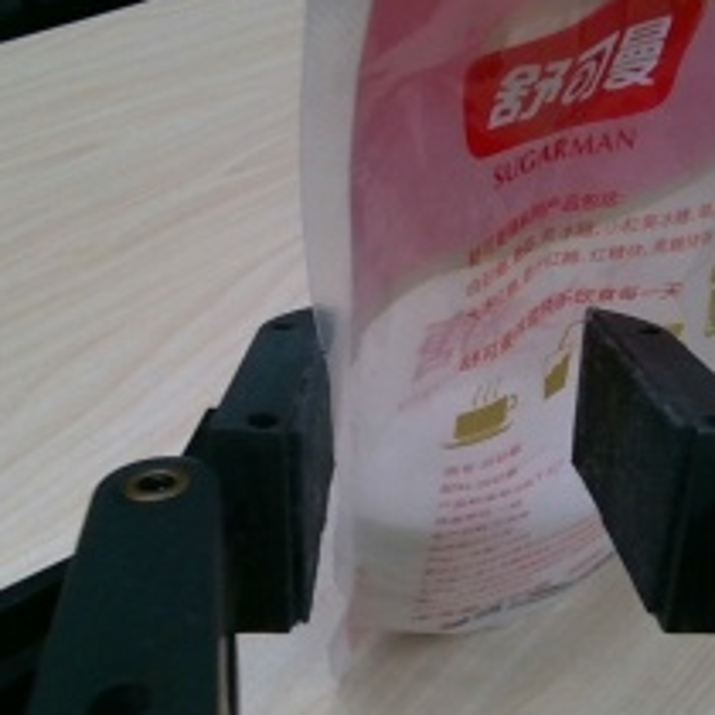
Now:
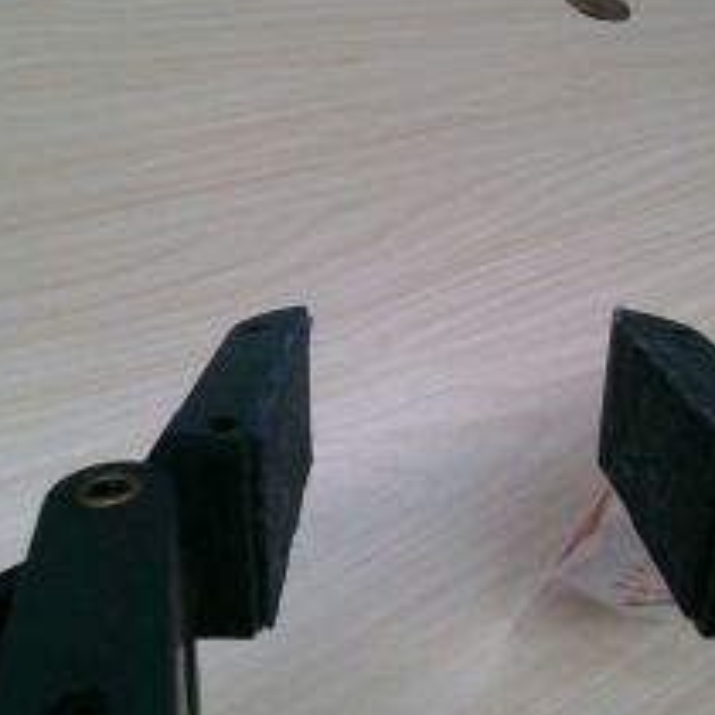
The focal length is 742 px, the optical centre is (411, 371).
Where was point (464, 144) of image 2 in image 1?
[226, 226]
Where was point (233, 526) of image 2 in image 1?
on the gripper
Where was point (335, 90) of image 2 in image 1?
[59, 195]
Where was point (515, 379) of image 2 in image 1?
hidden
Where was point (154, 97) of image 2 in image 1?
out of view
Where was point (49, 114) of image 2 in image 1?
out of view
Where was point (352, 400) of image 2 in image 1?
hidden
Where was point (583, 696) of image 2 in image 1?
out of view
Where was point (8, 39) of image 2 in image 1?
out of view
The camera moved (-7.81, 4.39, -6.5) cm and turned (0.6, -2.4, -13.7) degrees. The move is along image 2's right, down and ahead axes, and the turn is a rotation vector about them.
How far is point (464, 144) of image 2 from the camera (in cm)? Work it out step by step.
Match in image 1: (226, 226)
Lens distortion: small
Without the rotation = (226, 226) rotated by (-0.6, 2.4, 13.7) degrees = (297, 200)
Disparity in x = 297 − 464 = -167 px
Pixels from centre = 297 − 411 = -114 px
Depth = (focal length × move right − pixels from centre × move ahead) / disparity = (742 × (-7.81) − (-114) × (-6.5)) / (-167) = (-5795.02 − 741) / (-167) = -6536.02 / (-167) = 39.1 cm
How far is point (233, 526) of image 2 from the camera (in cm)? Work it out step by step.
Match in image 1: it moves with the camera, so can't triangulate
Depth by eye ≈ 8.2 cm
